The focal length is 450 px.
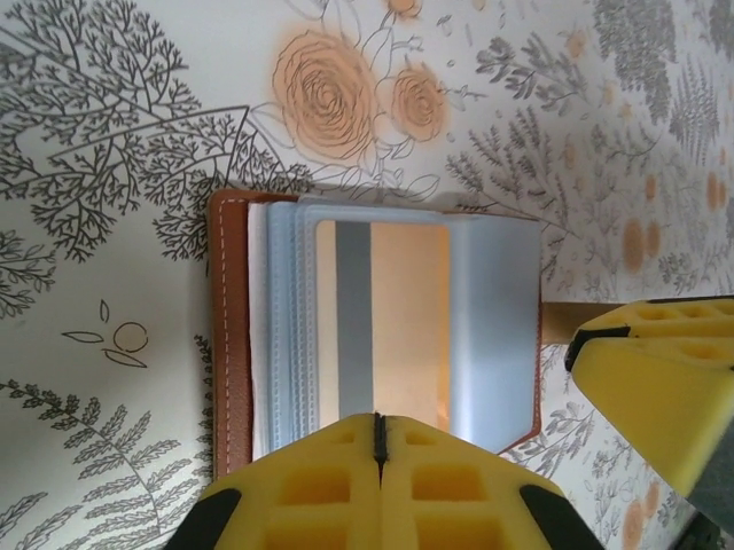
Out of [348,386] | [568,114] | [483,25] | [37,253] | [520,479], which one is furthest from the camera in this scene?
[568,114]

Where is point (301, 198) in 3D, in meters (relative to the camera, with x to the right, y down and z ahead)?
(-0.020, -0.023, 0.131)

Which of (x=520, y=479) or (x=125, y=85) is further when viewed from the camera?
(x=125, y=85)

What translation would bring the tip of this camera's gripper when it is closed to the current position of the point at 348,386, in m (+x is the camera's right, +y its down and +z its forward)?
(-0.009, -0.002, 0.038)

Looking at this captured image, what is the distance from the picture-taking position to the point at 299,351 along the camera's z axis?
0.122 meters

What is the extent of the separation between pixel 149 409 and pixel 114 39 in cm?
8.8

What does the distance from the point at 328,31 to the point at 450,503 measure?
137 mm

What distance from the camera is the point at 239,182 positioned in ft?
0.401

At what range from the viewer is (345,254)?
0.426 feet

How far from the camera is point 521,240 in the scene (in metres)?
0.186

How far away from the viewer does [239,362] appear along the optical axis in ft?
0.378

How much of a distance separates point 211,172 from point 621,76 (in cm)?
29.0

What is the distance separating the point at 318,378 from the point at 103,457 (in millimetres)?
54

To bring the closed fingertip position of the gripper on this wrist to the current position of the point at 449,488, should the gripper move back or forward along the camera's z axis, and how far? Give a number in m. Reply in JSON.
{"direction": "back", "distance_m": 0.022}

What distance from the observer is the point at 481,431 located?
6.71 inches

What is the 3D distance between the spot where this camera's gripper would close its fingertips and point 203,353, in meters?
0.053

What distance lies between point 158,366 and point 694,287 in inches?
18.16

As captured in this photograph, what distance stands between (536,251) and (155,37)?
0.524 ft

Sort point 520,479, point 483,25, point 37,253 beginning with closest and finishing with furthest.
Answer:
point 520,479, point 37,253, point 483,25

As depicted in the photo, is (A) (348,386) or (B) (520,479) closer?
(B) (520,479)

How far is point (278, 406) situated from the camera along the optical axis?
0.399 feet

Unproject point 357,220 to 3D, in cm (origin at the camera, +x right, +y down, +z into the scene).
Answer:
(-0.4, -1.6, 13.2)

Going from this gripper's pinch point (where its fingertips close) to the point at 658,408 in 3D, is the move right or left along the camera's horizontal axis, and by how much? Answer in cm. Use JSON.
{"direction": "right", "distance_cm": 7.3}

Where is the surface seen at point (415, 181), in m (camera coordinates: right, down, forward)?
(0.017, -0.035, 0.167)

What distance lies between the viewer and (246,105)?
123 mm

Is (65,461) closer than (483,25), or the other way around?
(65,461)

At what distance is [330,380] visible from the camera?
12.8 cm
